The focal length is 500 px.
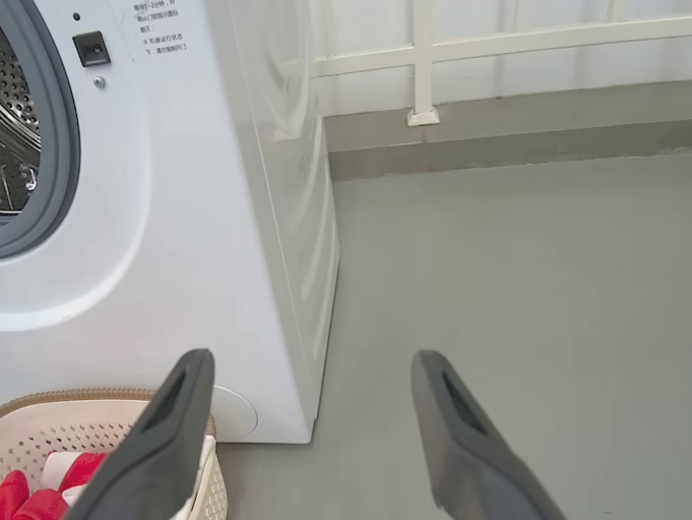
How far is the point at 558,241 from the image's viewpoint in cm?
88.6

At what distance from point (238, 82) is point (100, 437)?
41.9 cm

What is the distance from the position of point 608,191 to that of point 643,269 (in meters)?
0.255

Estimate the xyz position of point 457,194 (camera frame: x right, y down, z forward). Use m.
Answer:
(0.227, -0.132, 1.066)

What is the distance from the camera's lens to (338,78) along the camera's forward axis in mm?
1258

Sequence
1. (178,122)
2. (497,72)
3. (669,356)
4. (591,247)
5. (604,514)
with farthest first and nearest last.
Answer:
1. (497,72)
2. (591,247)
3. (669,356)
4. (604,514)
5. (178,122)

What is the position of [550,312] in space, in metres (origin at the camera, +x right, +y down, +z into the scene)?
(0.290, 0.078, 0.743)

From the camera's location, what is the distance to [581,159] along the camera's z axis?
3.707ft

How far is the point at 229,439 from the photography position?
0.572 meters

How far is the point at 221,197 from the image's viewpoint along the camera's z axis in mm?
393

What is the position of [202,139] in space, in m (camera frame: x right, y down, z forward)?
(-0.107, -0.089, 0.367)

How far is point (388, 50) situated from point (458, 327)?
701mm

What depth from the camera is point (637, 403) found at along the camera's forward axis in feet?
1.951

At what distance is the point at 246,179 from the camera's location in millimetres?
388

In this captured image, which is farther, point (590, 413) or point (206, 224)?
point (590, 413)

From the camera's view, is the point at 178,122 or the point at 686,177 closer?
the point at 178,122

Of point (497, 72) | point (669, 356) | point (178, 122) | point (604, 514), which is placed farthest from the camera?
point (497, 72)

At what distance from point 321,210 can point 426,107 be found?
59.8cm

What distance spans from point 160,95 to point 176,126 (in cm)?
2.4

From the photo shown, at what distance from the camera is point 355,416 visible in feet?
2.036

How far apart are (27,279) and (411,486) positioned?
1.502 feet

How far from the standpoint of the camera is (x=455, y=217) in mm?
997

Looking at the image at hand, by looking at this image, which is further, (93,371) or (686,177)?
(686,177)
